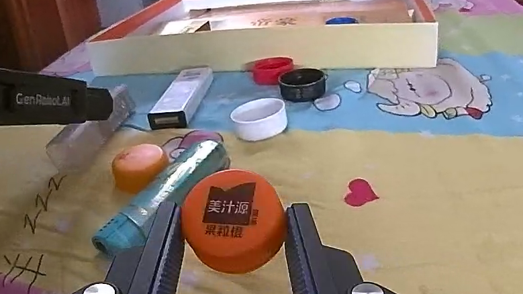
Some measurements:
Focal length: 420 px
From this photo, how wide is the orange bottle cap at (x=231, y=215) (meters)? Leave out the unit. 0.03
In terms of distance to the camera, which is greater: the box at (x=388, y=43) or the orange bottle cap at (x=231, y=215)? box
